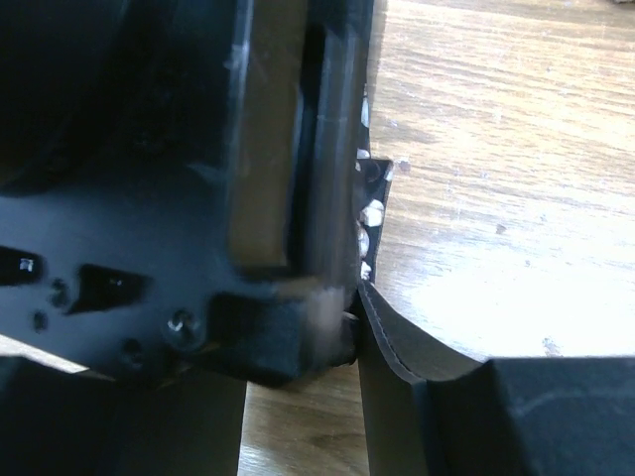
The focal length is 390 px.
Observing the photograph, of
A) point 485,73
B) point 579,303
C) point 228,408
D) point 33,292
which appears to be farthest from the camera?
point 485,73

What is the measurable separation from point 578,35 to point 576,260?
0.330ft

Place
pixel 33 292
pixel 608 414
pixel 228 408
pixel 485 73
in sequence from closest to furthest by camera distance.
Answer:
pixel 608 414, pixel 33 292, pixel 228 408, pixel 485 73

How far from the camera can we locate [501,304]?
0.490 ft

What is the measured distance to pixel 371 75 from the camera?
17.4 centimetres

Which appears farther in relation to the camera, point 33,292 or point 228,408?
point 228,408

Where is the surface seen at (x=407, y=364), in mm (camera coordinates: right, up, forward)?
(17, -24, 74)

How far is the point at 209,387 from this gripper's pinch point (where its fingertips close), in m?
0.074

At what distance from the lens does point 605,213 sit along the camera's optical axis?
0.500ft

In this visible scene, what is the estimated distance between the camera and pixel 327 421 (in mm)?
148

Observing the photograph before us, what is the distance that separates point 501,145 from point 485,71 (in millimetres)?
35

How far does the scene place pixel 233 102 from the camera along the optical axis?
0.038 metres

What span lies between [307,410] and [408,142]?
0.117 meters

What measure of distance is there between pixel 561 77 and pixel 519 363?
177mm

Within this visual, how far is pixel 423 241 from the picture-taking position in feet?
0.517

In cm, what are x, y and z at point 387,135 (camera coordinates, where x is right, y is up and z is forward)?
(2.9, 4.5, 16.9)

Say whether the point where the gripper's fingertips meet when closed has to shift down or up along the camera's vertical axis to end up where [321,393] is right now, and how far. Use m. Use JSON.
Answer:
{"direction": "down", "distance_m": 0.040}

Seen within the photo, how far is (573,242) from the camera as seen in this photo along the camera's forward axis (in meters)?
0.151

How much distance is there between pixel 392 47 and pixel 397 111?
0.107 feet

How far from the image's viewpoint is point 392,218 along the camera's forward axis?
0.528 feet

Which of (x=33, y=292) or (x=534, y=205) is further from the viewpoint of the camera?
(x=534, y=205)

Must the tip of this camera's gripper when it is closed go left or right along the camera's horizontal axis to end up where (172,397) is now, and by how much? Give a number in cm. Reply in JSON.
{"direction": "left", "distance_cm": 1.7}

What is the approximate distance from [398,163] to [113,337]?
13.9 cm

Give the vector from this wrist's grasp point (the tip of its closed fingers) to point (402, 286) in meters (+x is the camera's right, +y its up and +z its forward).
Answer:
(0.039, 0.001, 0.006)

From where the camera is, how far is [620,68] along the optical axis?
0.164 m

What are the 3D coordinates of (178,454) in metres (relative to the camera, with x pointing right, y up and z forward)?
(-0.024, -0.036, 0.065)

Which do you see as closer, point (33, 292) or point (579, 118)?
point (33, 292)
